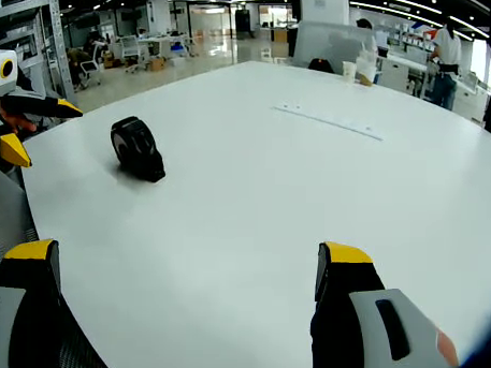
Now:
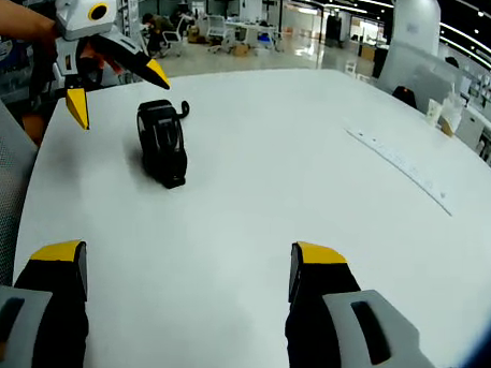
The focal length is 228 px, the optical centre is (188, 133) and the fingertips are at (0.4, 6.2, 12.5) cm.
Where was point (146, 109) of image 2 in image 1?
[121, 127]
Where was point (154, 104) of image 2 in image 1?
[125, 121]
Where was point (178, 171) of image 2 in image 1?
[157, 167]
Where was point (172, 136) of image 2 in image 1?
[148, 141]
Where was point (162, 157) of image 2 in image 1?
[145, 158]
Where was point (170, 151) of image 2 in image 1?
[148, 154]
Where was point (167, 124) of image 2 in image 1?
[143, 133]
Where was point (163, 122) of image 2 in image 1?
[140, 132]
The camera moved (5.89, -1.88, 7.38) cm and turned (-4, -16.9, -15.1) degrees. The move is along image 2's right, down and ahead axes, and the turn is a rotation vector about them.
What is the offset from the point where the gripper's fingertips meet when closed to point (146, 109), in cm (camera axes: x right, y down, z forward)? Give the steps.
Match in image 1: (121, 127)
Lens distortion: small
With the camera's turn undone = (121, 127) rotated by (4, 16.9, 15.1) degrees = (195, 104)
Disparity in x = 195 - 146 = 49 px
Pixels from centre = 195 - 188 = 7 px
Depth = (focal length × move right - pixels from centre × move ahead) / disparity = (228 × 5.89 - 7 × 7.38) / 49 = (1342.92 - 51.66) / 49 = 1291.26 / 49 = 26.4 cm
Right of the camera = (x - centre x) × depth / focal length = (146 - 188) × 26.4 / 228 = -4.9 cm
Down from the camera = (y - centre y) × depth / focal length = (109 - 133) × 26.4 / 228 = -2.8 cm
Offset = (right, down, depth) - fingertips = (-4.9, -2.8, 26.4) - (0.4, 6.2, 12.5) = (-5.3, -9.0, 13.9) cm
Between the fingers? no
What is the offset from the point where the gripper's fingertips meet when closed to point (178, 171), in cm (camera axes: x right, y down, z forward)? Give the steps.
Match in image 1: (157, 167)
Lens distortion: small
With the camera's turn undone = (157, 167) rotated by (4, 16.9, 15.1) degrees = (218, 151)
Disparity in x = 218 - 178 = 40 px
Pixels from centre = 218 - 188 = 30 px
Depth = (focal length × move right - pixels from centre × move ahead) / disparity = (228 × 5.89 - 30 × 7.38) / 40 = (1342.92 - 221.4) / 40 = 1121.52 / 40 = 28.0 cm
Right of the camera = (x - centre x) × depth / focal length = (178 - 188) × 28.0 / 228 = -1.2 cm
Down from the camera = (y - centre y) × depth / focal length = (171 - 133) × 28.0 / 228 = 4.7 cm
Offset = (right, down, depth) - fingertips = (-1.2, 4.7, 28.0) - (0.4, 6.2, 12.5) = (-1.6, -1.5, 15.5) cm
Between the fingers? no
